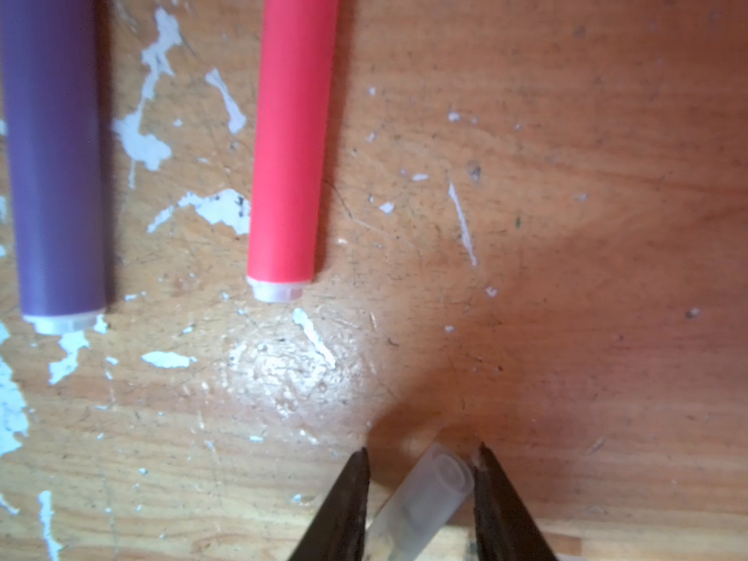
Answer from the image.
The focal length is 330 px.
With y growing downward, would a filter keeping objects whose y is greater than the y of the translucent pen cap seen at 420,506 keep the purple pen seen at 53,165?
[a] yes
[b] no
b

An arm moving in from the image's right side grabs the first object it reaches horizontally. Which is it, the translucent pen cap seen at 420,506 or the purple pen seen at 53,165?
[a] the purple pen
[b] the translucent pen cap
b

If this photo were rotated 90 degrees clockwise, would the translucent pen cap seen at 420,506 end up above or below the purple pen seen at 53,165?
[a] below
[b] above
a

